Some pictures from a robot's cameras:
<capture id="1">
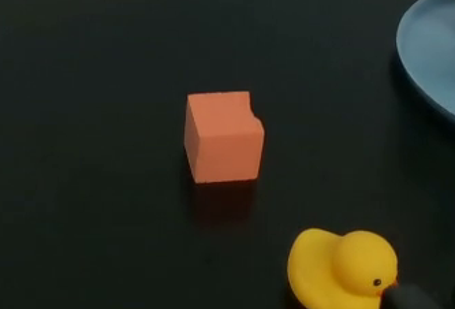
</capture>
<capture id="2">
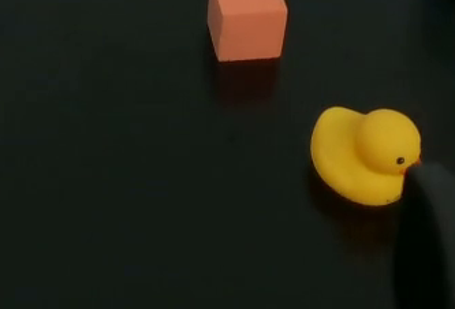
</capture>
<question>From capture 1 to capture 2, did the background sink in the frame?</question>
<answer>no</answer>
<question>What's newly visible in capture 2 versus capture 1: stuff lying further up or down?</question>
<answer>down</answer>
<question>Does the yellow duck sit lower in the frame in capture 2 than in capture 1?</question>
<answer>no</answer>
